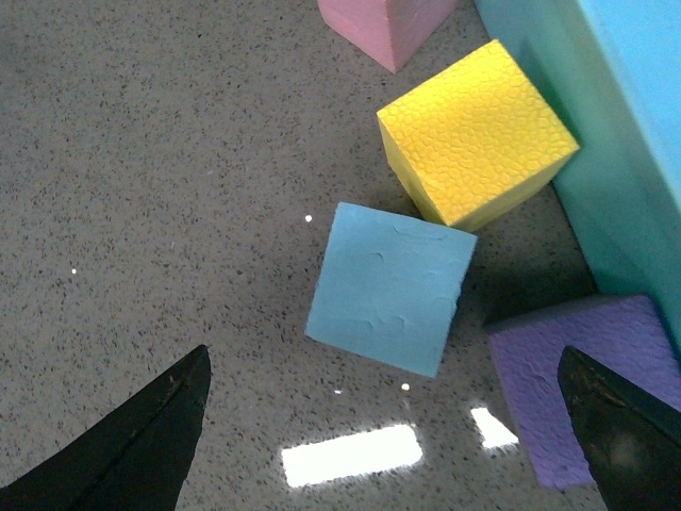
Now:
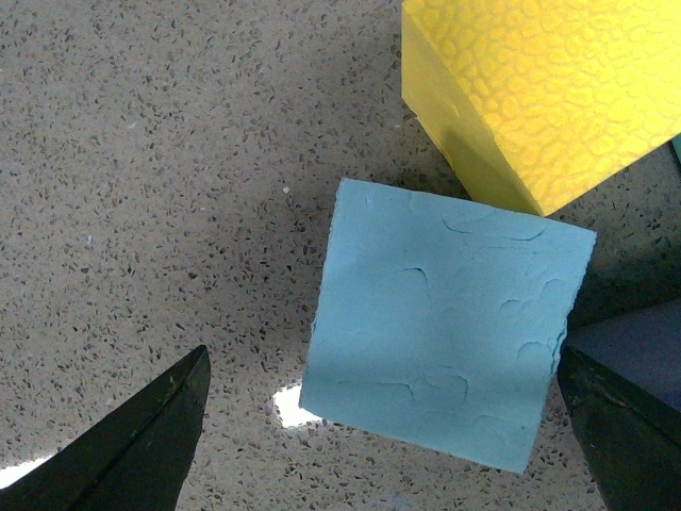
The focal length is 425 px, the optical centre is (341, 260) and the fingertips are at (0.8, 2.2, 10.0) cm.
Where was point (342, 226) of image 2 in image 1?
[337, 227]
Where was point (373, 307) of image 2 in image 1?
[352, 274]
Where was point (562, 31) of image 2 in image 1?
[458, 130]
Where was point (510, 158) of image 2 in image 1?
[430, 193]
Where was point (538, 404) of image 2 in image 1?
[443, 334]
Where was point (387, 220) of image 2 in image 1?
[363, 225]
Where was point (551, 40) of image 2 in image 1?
[452, 134]
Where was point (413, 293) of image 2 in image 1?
[375, 267]
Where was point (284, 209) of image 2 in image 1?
[306, 230]
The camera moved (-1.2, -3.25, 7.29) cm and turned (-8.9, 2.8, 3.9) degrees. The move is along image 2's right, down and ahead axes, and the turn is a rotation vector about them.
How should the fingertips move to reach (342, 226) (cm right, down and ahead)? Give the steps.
Match in image 1: (337, 227)
Lens distortion: small
With the camera's turn undone = (337, 227) rotated by (8.9, -2.8, -3.9) degrees = (311, 160)
Parallax in y = 160 - 226 = -66 px
Pixels from centre = 160 - 260 = -100 px
Depth = (focal length × move down - pixels from centre × move ahead) / parallax = (425 × (-3.25) - (-100) × 7.29) / (-66) = (-1381.25 - (-729)) / (-66) = -652.25 / (-66) = 9.9 cm
Right of the camera = (x - centre x) × depth / focal length = (342 - 341) × 9.9 / 425 = 0.0 cm
Down from the camera = (y - centre y) × depth / focal length = (226 - 260) × 9.9 / 425 = -0.8 cm
From the fingertips = (right, down, depth) - fingertips = (0.0, -0.8, 9.9) - (0.8, 2.2, 10.0) = (-0.8, -3.0, -0.1) cm
If I closed now, would that point be between the fingertips? no
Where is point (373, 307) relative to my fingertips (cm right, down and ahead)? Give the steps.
Match in image 1: (352, 274)
Lens distortion: small
With the camera's turn undone = (352, 274) rotated by (8.9, -2.8, -3.9) degrees = (330, 208)
Parallax in y = 208 - 307 = -99 px
Pixels from centre = 208 - 260 = -52 px
Depth = (focal length × move down - pixels from centre × move ahead) / parallax = (425 × (-3.25) - (-52) × 7.29) / (-99) = (-1381.25 - (-379.08)) / (-99) = -1002.17 / (-99) = 10.1 cm
Right of the camera = (x - centre x) × depth / focal length = (373 - 341) × 10.1 / 425 = 0.8 cm
Down from the camera = (y - centre y) × depth / focal length = (307 - 260) × 10.1 / 425 = 1.1 cm
From the fingertips = (right, down, depth) - fingertips = (0.8, 1.1, 10.1) - (0.8, 2.2, 10.0) = (0.0, -1.1, 0.1) cm
If I closed now, would that point be between the fingertips? maybe
